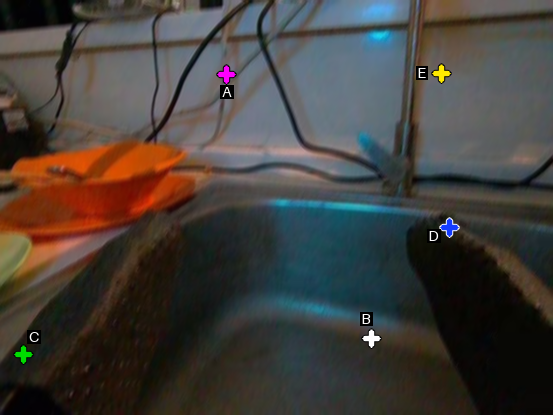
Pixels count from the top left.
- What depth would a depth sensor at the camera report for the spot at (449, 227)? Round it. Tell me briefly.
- 8 centimetres from the camera.
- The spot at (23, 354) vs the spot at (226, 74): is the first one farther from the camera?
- nope
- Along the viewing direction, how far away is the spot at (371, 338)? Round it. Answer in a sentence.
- It's 42 centimetres away.
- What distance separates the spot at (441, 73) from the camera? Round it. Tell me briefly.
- 42 centimetres or so.
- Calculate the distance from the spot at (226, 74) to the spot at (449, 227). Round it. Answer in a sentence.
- I get 48 centimetres.
